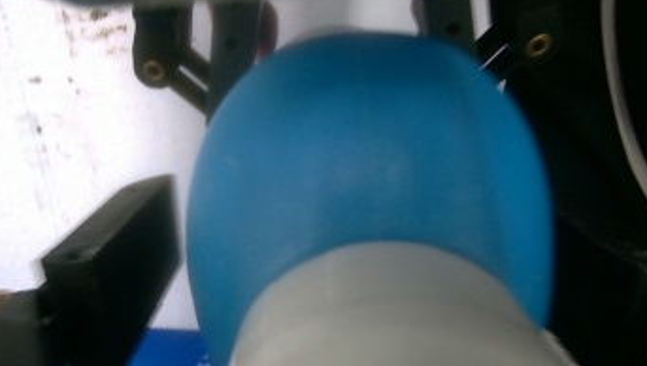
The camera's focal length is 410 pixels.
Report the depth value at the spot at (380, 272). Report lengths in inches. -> 2.2 inches
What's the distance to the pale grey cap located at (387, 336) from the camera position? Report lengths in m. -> 0.047 metres
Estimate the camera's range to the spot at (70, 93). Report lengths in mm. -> 249 millimetres
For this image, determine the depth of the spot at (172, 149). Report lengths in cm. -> 25.9 centimetres
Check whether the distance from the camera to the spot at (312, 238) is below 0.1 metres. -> yes
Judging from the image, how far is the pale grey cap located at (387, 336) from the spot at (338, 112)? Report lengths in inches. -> 1.4 inches
